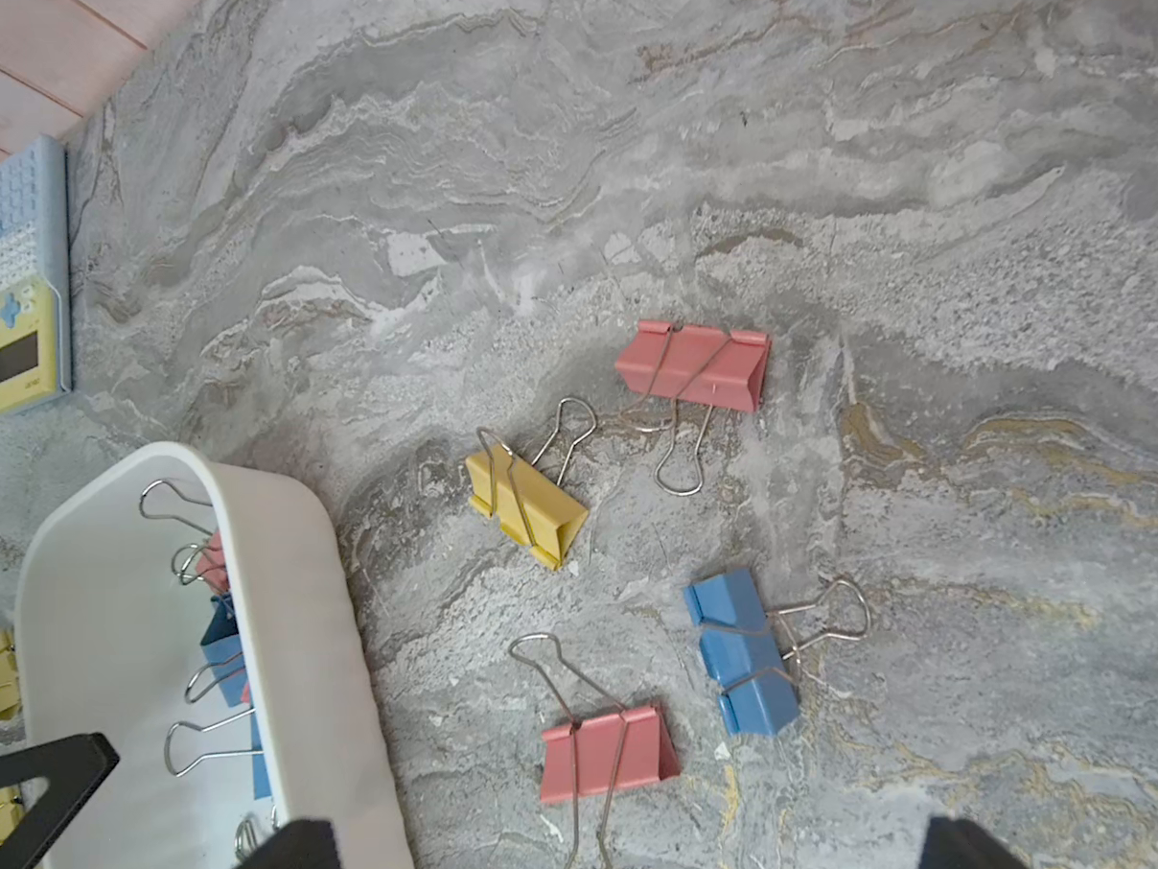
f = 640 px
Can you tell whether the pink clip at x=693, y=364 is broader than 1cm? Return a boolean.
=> True
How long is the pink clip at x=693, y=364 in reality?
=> 5.3cm.
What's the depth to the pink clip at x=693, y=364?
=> 23.1cm.
